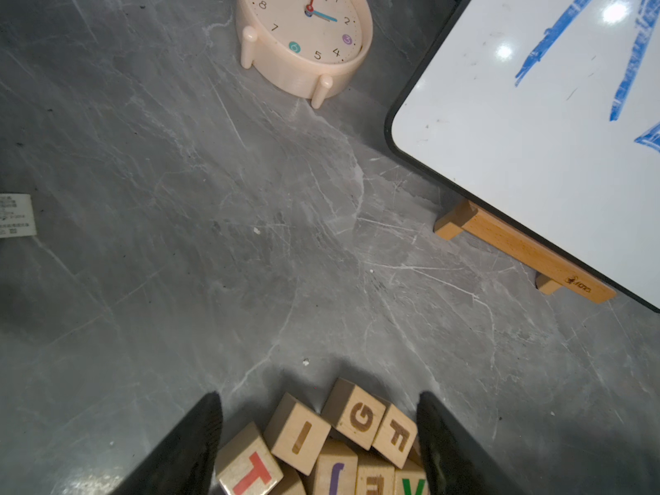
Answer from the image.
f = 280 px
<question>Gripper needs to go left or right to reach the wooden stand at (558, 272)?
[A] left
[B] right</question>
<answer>B</answer>
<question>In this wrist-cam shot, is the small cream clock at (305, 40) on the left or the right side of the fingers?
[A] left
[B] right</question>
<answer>A</answer>
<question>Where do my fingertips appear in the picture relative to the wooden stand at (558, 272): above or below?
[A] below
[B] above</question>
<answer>A</answer>
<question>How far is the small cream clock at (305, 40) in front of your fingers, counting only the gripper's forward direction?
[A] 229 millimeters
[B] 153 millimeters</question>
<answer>A</answer>
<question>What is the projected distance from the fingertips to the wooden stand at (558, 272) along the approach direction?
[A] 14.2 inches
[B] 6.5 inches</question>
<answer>B</answer>
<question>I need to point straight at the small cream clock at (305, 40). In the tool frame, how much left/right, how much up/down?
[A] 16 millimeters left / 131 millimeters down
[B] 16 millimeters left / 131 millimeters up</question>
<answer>B</answer>
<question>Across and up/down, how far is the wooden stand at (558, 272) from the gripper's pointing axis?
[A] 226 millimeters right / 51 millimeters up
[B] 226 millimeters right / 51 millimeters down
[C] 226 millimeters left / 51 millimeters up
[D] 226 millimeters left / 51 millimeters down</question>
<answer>B</answer>
